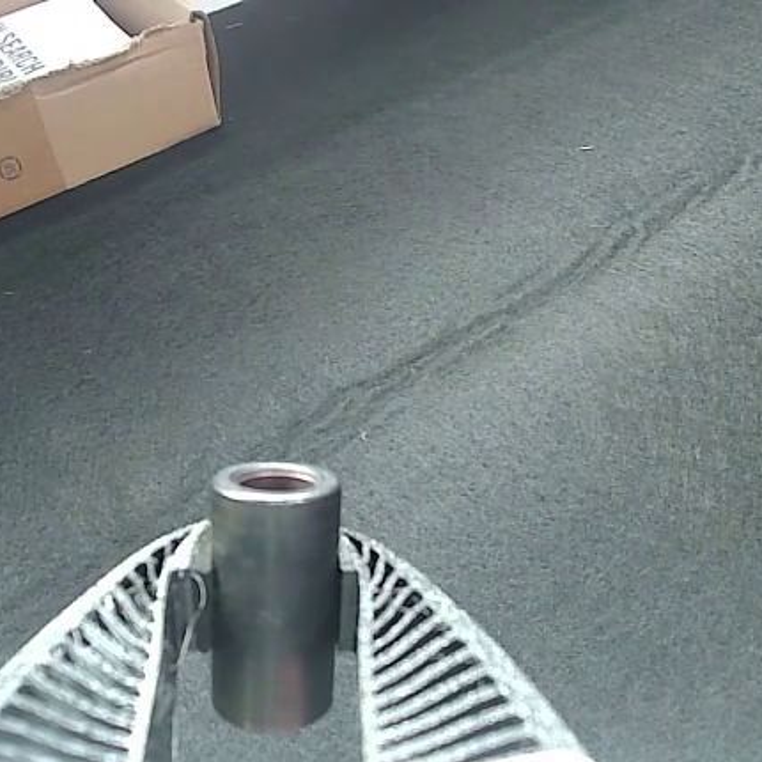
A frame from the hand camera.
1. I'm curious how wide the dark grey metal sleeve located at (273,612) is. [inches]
Around 0.8 in across.
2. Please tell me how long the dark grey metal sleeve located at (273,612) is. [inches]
I'd guess 1.6 in.
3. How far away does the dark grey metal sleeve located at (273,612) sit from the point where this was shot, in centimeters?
It's about 11.6 cm away.
